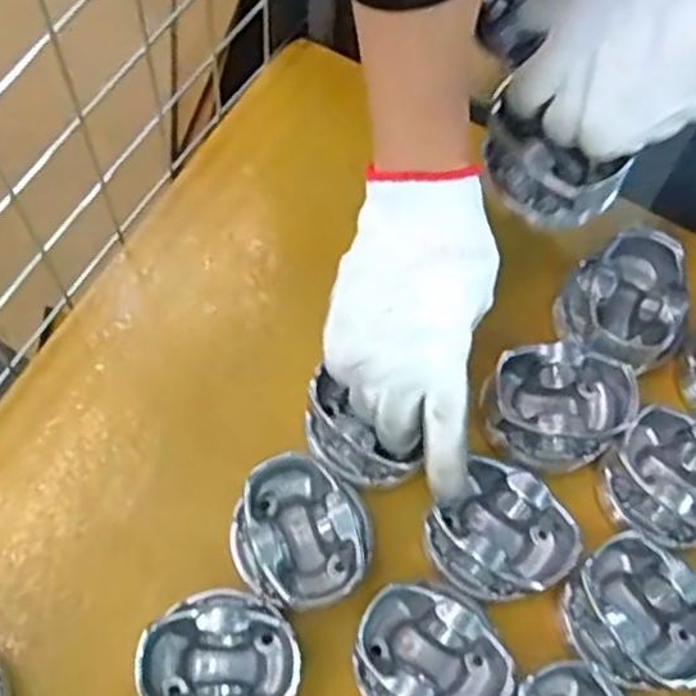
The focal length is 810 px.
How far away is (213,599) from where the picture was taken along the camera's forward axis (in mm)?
428

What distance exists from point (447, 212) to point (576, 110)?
8.2 cm

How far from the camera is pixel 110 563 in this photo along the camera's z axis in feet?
1.611

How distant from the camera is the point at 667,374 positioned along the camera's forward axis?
528 mm

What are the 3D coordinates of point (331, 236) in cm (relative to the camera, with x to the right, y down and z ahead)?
(-1.2, -7.9, 57.8)

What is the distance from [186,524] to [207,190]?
0.226 metres

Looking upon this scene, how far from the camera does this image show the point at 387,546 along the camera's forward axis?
0.468 metres

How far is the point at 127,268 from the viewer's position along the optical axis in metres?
0.530

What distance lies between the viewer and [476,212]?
419 mm

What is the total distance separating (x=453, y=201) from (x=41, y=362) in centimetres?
27.6

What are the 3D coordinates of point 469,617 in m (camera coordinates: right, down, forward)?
(0.063, 0.141, 0.417)

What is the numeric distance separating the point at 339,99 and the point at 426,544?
1.107 feet

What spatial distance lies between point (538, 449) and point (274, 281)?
0.690 ft

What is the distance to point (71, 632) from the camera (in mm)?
462

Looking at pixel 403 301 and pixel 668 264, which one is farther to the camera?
pixel 668 264

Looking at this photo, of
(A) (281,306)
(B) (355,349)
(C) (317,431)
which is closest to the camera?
(B) (355,349)

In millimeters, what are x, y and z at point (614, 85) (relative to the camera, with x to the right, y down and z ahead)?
(128, -126, 401)

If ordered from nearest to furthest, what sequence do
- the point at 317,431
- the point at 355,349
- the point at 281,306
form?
the point at 355,349, the point at 317,431, the point at 281,306

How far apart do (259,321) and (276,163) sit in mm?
114

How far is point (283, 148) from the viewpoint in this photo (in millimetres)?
581

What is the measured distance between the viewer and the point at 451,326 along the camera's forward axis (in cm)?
40.9

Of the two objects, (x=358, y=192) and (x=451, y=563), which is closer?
(x=451, y=563)
